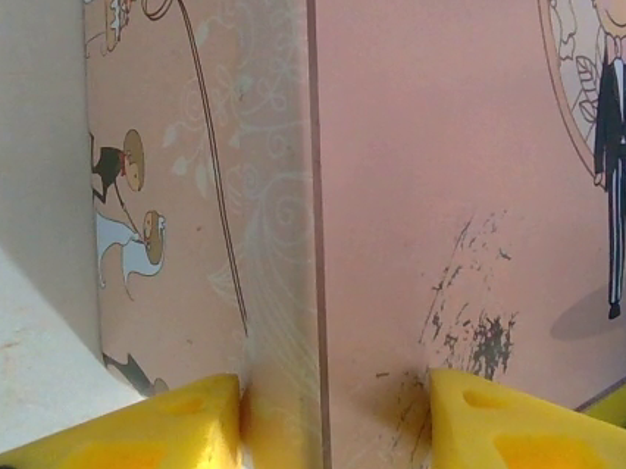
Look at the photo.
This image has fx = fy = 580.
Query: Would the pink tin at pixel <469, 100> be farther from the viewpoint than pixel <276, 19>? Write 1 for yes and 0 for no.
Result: 1
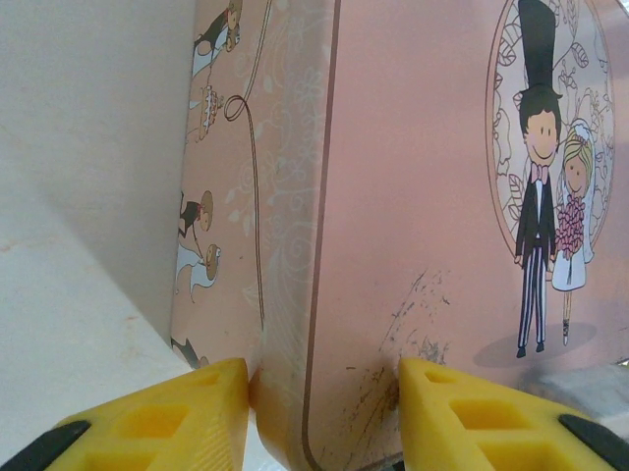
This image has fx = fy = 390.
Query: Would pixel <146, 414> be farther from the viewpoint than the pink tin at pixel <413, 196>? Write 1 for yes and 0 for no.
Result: 0
